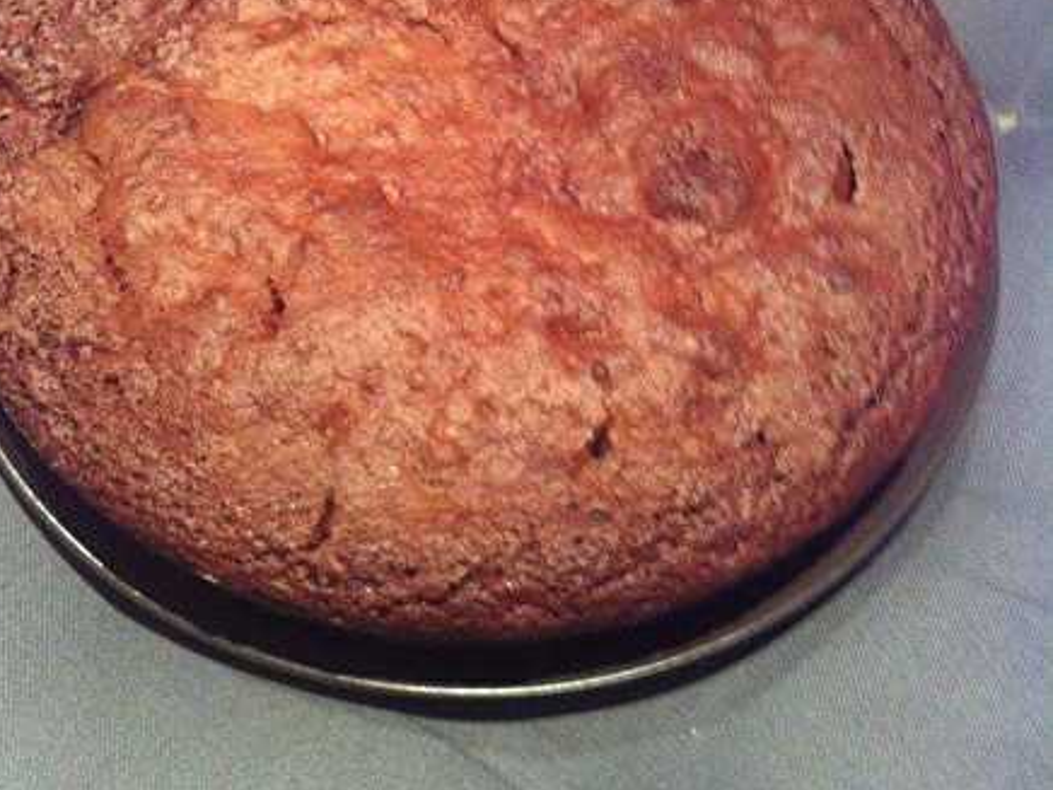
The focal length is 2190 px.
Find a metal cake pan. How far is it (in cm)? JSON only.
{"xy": [448, 665], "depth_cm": 50.2}
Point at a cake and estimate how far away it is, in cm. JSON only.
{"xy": [464, 199], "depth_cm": 49.9}
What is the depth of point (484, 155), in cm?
50.4
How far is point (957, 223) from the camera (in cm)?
52.1
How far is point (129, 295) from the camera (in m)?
0.496
